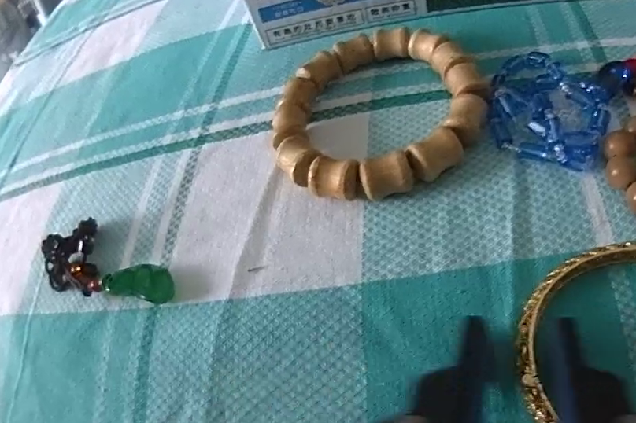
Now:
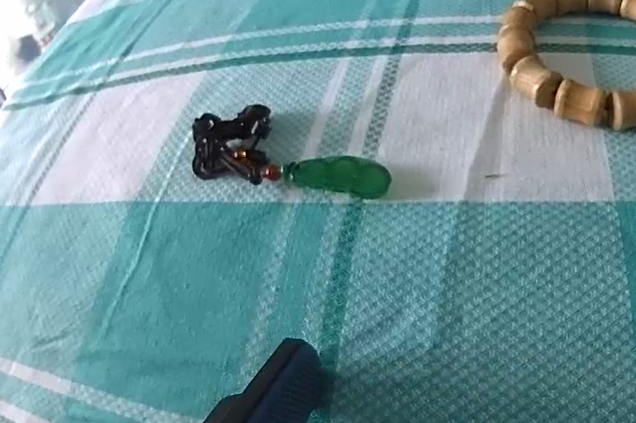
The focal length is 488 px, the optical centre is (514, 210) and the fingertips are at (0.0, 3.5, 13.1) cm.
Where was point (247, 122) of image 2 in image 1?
[78, 239]
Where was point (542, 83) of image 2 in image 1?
[297, 164]
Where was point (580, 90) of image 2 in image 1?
[328, 167]
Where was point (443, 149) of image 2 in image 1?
[220, 246]
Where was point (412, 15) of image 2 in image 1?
[219, 97]
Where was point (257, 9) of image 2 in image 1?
[105, 107]
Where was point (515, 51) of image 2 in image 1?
[281, 131]
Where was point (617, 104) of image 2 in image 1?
[363, 176]
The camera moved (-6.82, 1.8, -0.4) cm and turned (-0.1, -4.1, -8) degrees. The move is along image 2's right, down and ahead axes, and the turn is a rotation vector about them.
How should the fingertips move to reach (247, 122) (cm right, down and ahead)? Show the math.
Match in image 1: (78, 239)
Lens distortion: too large to triangulate
Estimated depth ≈ 14.9 cm
Right of the camera ≈ -9.3 cm
Down from the camera ≈ -3.1 cm
Offset = (right, down, depth) - fingertips = (-9.3, -3.1, 14.9) - (0.0, 3.5, 13.1) = (-9.3, -6.6, 1.8) cm
Between the fingers? no
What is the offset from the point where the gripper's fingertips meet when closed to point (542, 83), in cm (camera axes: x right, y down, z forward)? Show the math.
Match in image 1: (297, 164)
Lens distortion: too large to triangulate
Estimated depth ≈ 15.8 cm
Right of the camera = (x - centre x) × depth / focal length = (542 - 514) × 15.8 / 488 = 0.9 cm
Down from the camera = (y - centre y) × depth / focal length = (83 - 210) × 15.8 / 488 = -4.1 cm
Offset = (right, down, depth) - fingertips = (0.9, -4.1, 15.8) - (0.0, 3.5, 13.1) = (0.9, -7.6, 2.7) cm
Between the fingers? no
